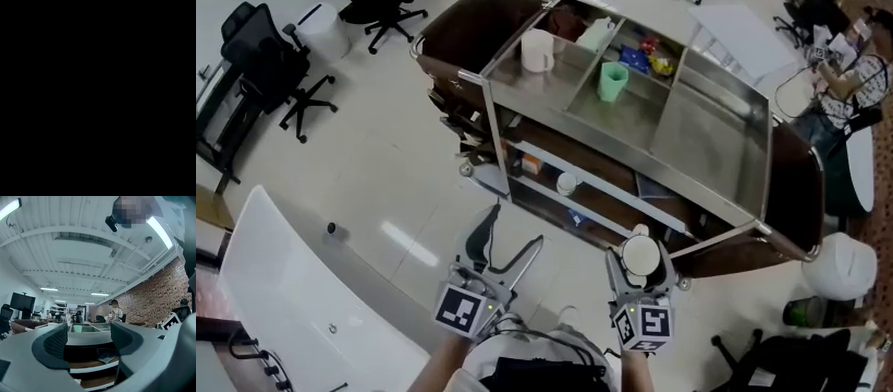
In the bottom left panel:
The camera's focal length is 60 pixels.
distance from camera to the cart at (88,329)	1.7 feet.
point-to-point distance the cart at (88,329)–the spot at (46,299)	18.0 feet.
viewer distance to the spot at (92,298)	16.9 feet.
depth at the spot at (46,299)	13.1 feet.
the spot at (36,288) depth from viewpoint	9.7 feet.
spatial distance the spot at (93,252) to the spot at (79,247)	1.2 feet.
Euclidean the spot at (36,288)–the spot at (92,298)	14.7 feet.
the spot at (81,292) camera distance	14.5 feet.
